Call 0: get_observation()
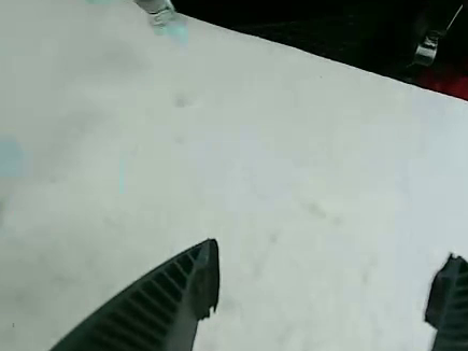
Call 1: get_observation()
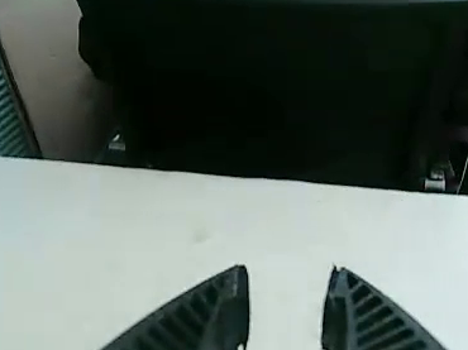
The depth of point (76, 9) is 142.3 cm.
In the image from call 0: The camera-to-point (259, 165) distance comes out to 37.6 cm.
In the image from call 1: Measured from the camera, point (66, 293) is 43.0 cm away.
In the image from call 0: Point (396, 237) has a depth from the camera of 35.4 cm.
